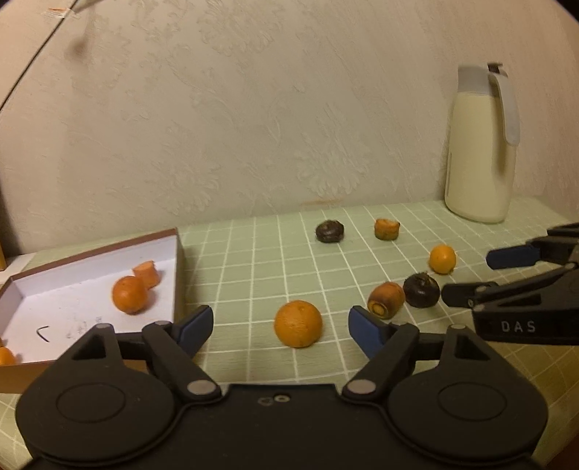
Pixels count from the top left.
Query: Looking at this photo, what's the depth of the surface at (173, 184) (cm)? Leave out the unit.
Result: 45.0
Query: Checking: how far is the surface at (264, 389) from my camera right now (cm)? Leave out the unit.
Result: 6.0
Query: Tell me how far into the scene the surface at (115, 92) sits, measured from the camera. Measure in cm. Leave out the unit.
Result: 35.9
Query: The surface at (276, 302) further away than the surface at (339, 29)? Write 1 for yes and 0 for no.
Result: 0
Query: Quick check: how far is the surface at (339, 29) from the surface at (362, 51) (cm)? Leave out the unit.
Result: 5.6
